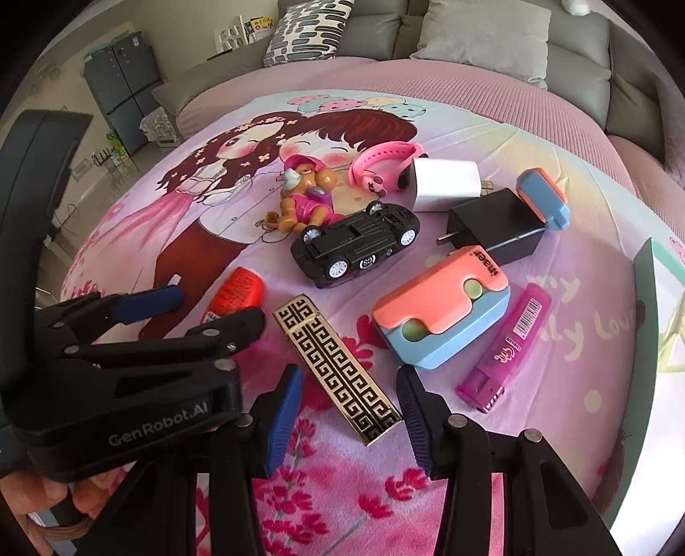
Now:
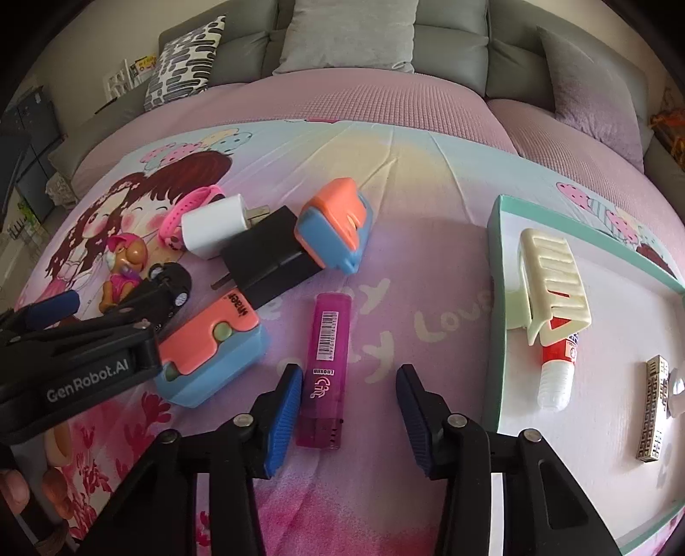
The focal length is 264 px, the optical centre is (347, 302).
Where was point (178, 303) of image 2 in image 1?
[403, 242]
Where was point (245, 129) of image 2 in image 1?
[412, 102]
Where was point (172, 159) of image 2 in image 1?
[335, 108]
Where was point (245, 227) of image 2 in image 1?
[478, 193]
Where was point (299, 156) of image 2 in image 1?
[485, 145]
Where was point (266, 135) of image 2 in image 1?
[441, 114]
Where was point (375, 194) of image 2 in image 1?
hidden
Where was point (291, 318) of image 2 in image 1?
[510, 290]
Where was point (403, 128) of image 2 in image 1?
[560, 148]
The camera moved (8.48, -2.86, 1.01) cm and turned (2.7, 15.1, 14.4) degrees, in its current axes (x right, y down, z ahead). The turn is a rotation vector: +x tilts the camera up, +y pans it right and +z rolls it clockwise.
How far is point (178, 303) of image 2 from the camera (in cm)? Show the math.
Same point in image 1: (403, 242)
Lens distortion: too large to triangulate
Depth ≈ 13.3 cm
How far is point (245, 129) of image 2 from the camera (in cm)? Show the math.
Same point in image 1: (412, 102)
Lens distortion: too large to triangulate
Depth ≈ 28.5 cm
